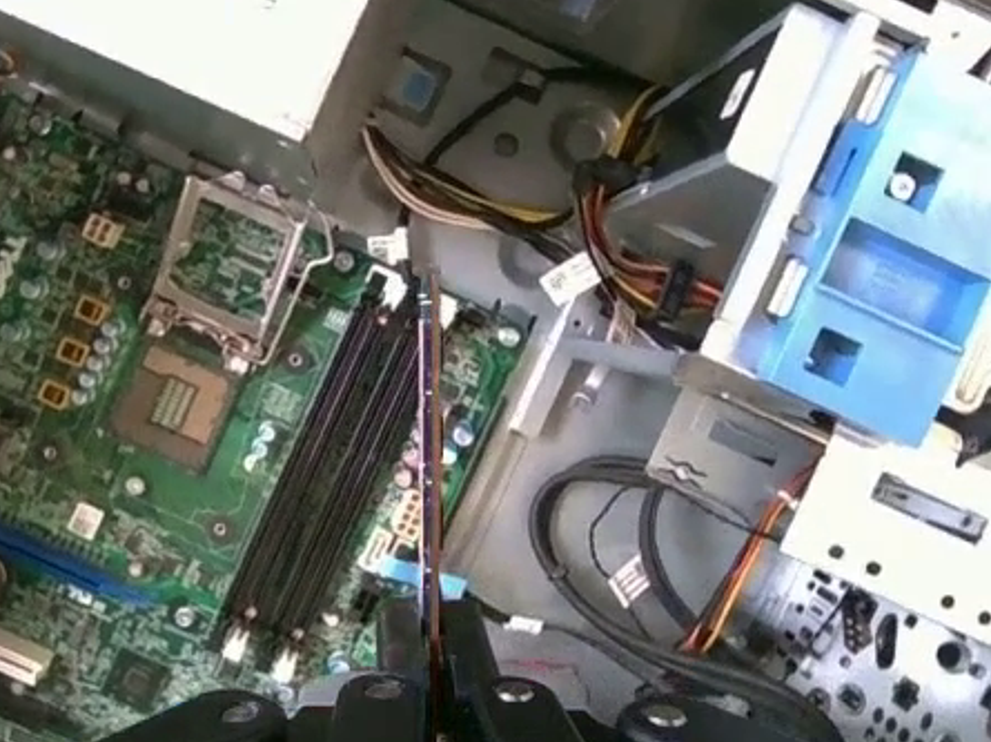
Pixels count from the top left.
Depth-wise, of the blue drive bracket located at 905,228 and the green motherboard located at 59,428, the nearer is the blue drive bracket.
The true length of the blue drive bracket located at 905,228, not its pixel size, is 0.082m.
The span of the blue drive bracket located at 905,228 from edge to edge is 0.045m.
